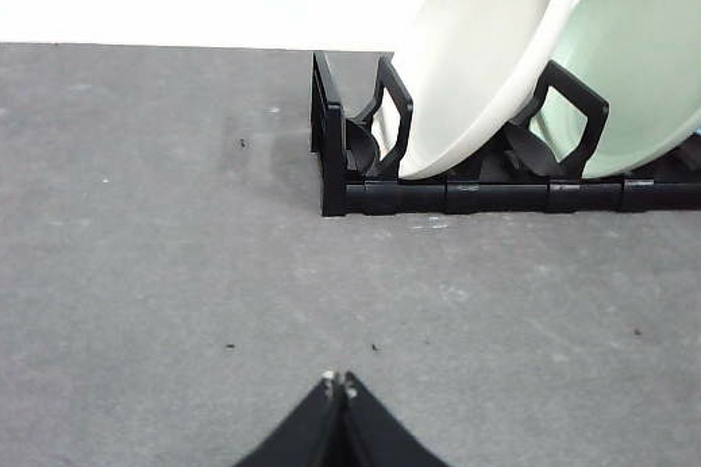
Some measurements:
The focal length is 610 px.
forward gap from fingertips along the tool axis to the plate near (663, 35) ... 0.36 meters
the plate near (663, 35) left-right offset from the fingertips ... Right by 0.24 meters
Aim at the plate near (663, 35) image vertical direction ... Up
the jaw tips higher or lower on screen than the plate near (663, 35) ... Lower
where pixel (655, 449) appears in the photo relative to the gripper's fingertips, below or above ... Below
